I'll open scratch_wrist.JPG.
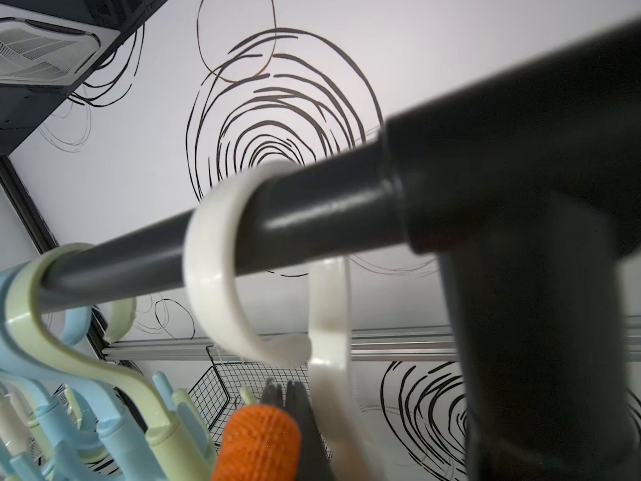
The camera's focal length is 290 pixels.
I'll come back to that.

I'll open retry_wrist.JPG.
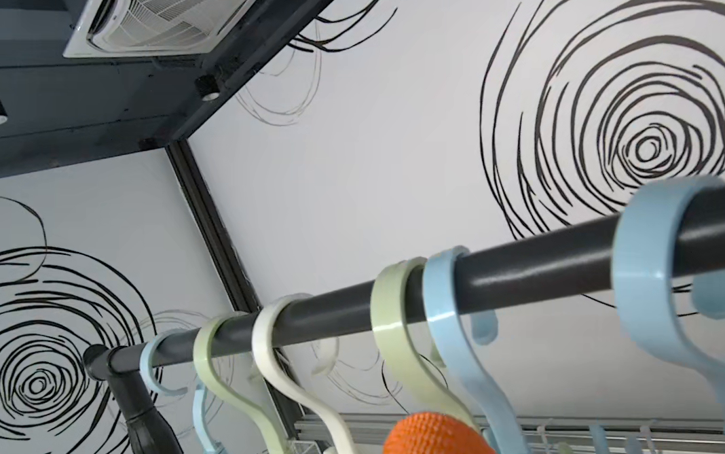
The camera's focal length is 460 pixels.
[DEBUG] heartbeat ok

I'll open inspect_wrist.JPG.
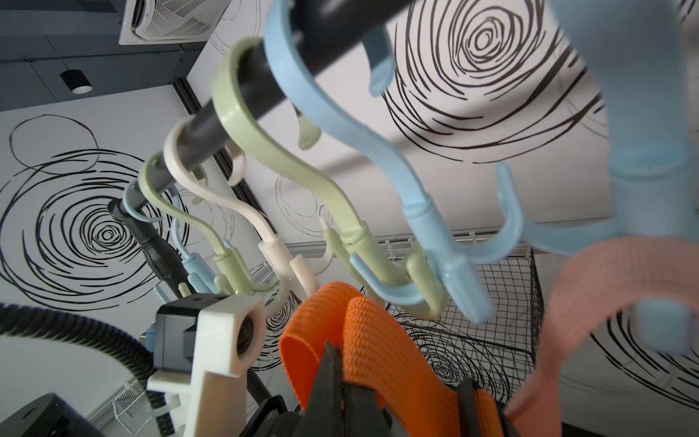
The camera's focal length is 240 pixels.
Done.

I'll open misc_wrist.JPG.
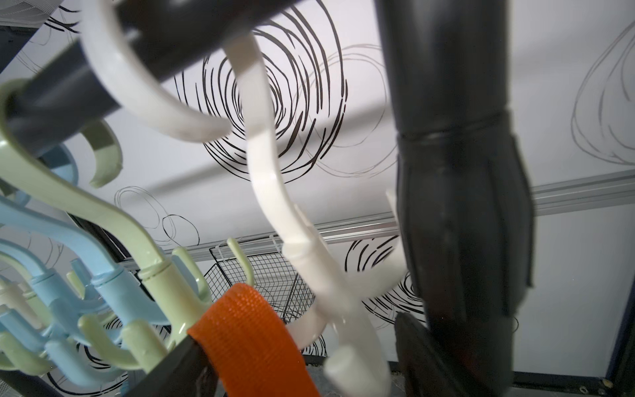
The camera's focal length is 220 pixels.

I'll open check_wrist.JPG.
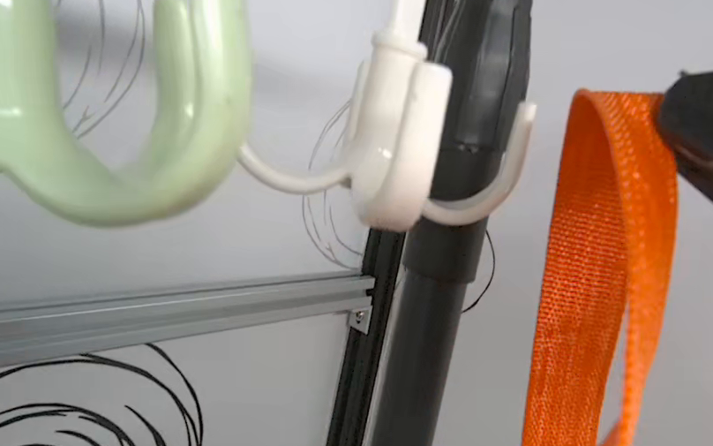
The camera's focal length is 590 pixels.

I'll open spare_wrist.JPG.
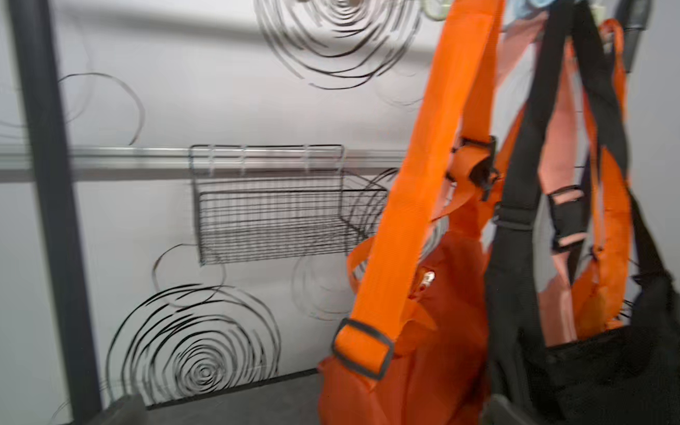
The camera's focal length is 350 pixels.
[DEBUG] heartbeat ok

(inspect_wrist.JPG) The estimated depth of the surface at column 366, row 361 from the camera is 8.4 cm.
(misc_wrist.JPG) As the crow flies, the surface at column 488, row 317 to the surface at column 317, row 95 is 35.3 cm.
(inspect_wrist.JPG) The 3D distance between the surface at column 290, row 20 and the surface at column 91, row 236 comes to 69.6 cm.
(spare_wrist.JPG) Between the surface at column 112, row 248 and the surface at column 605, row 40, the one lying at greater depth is the surface at column 112, row 248.
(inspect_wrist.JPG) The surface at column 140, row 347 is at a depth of 13.3 cm.
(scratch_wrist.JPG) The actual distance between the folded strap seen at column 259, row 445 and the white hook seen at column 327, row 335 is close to 3.5 cm.
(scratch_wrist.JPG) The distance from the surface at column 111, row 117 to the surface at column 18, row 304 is 50.8 cm.
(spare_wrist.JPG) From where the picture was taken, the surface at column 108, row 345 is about 57.7 cm away.
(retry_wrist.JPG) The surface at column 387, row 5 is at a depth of 50.1 cm.
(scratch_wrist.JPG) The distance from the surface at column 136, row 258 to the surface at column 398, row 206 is 7.1 cm.
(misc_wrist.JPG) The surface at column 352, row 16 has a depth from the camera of 30.0 cm.
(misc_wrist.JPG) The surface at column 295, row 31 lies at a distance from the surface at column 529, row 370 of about 79.5 cm.
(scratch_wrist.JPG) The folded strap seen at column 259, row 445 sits 6.6 cm from the camera.
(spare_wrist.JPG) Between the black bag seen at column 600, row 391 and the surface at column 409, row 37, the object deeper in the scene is the surface at column 409, row 37.
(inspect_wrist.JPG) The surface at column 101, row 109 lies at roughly 55.1 cm from the camera.
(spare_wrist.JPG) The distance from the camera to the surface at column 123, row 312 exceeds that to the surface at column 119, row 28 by 10.7 cm.
